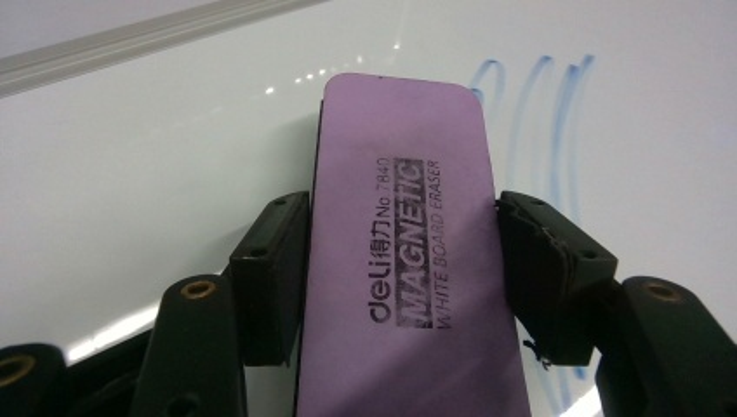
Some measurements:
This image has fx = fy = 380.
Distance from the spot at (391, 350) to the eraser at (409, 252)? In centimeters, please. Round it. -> 2cm
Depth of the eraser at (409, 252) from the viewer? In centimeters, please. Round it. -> 9cm
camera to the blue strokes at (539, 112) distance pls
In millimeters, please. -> 165mm
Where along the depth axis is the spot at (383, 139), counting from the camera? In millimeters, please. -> 98mm
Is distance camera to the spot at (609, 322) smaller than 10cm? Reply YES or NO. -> YES
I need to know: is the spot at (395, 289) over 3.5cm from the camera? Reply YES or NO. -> YES
